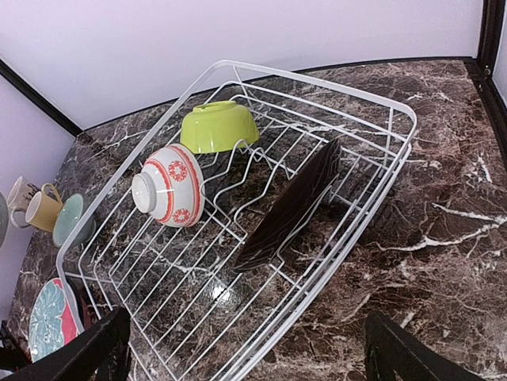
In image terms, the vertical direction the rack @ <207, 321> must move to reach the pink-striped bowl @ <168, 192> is up.
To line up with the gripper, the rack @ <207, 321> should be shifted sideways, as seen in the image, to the right.
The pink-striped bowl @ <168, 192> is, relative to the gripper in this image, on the left.
